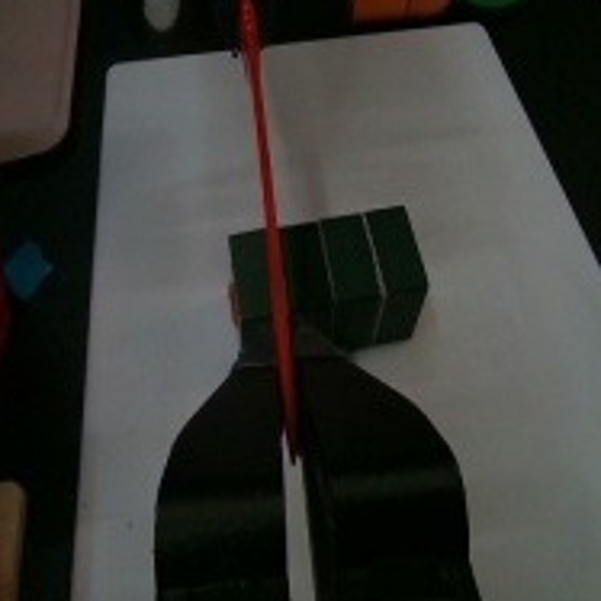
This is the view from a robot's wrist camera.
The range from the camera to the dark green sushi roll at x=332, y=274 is 0.22 metres.
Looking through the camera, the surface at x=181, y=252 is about 0.26 metres away.
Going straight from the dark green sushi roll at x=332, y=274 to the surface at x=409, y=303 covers 0.04 metres.
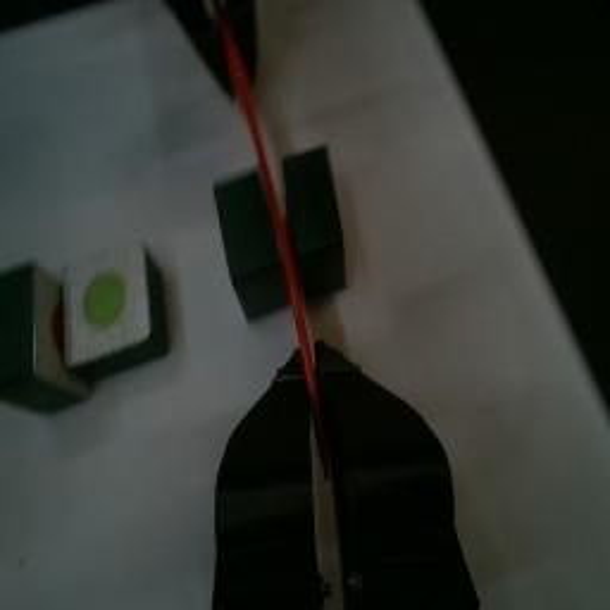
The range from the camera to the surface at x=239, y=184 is 0.15 metres.
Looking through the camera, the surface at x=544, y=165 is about 0.19 metres away.
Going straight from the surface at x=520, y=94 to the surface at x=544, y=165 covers 0.04 metres.
